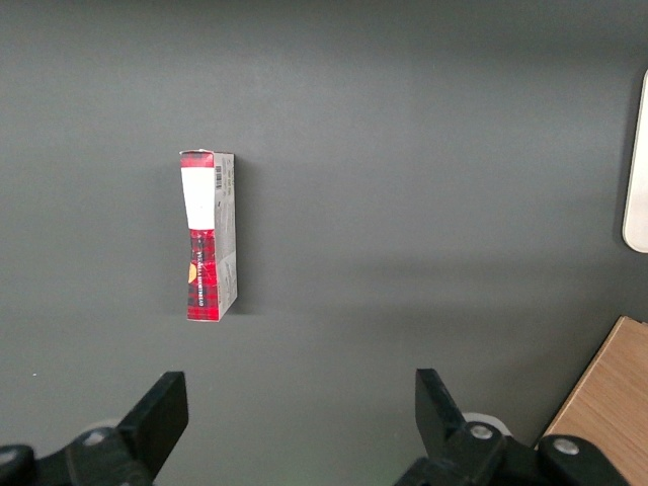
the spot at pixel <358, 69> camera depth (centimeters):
49.9
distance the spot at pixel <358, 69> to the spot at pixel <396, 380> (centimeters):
44.8
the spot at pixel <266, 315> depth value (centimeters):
57.6
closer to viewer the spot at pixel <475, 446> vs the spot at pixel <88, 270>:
spot at pixel <475, 446>
